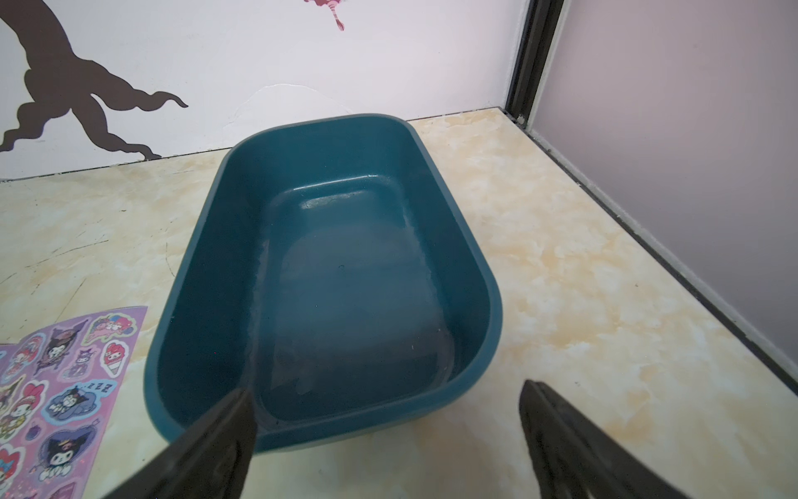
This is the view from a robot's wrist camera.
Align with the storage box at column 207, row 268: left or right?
Left.
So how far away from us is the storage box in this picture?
17.2 cm.
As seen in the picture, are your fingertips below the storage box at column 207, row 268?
Yes.
